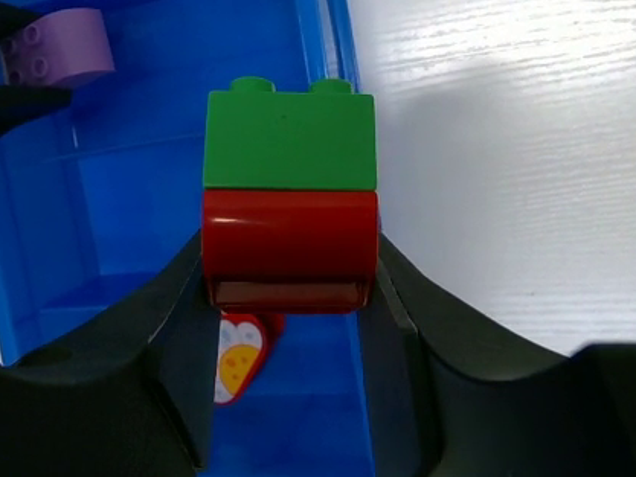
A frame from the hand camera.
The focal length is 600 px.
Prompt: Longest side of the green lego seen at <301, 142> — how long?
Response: 3.1 cm.

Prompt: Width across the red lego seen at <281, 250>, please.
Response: 3.1 cm.

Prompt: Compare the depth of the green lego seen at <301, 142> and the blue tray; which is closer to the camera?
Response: The green lego.

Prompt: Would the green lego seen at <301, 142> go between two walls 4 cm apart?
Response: Yes.

